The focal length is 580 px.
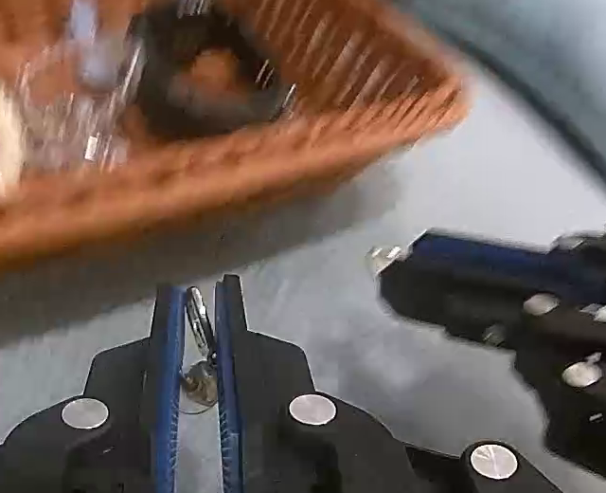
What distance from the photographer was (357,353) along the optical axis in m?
0.207

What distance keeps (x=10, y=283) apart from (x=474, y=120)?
0.978 feet

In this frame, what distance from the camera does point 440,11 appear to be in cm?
44.8

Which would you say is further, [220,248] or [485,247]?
[220,248]

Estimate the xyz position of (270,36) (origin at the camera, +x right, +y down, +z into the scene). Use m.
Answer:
(-0.016, -0.113, 0.300)

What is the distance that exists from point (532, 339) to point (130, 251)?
142mm

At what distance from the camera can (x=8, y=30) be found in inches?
9.68

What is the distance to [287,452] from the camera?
7.9 cm

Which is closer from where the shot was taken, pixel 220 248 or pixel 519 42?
pixel 220 248

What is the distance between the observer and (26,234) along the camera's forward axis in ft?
0.417

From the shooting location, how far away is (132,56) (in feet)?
0.685

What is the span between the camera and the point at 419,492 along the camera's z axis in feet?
0.245

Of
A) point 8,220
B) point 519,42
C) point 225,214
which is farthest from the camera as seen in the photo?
point 519,42

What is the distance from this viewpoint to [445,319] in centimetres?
15.0

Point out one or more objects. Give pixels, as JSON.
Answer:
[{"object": "small metal earring", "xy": [198, 335]}]

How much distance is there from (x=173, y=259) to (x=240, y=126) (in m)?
0.057

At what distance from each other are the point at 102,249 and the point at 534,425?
0.174m

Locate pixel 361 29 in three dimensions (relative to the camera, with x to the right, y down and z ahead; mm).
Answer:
(30, -101, 262)
